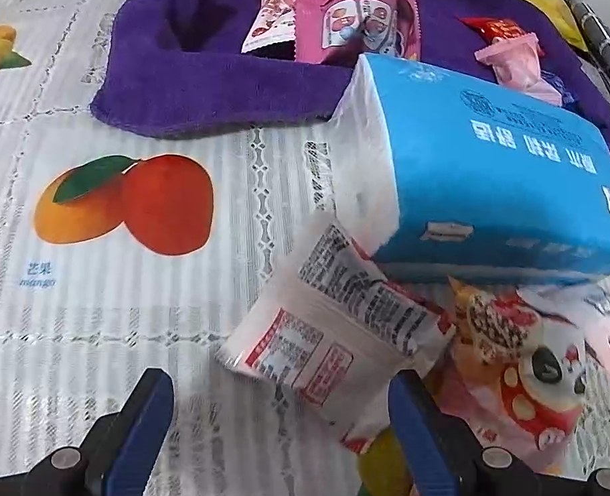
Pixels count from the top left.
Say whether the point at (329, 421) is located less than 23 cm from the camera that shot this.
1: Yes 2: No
1
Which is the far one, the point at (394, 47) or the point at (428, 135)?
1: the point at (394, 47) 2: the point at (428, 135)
1
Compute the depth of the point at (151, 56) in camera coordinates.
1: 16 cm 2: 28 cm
1
